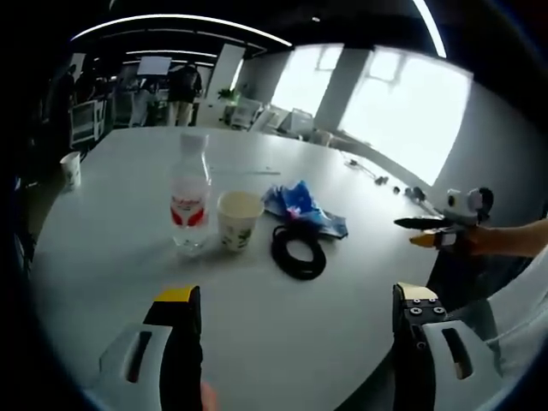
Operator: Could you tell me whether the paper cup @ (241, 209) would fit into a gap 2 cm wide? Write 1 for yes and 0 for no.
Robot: 0
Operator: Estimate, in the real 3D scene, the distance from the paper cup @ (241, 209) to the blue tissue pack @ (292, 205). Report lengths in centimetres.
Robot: 15.3 cm
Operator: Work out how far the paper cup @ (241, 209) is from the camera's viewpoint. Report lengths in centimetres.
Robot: 29.6 cm
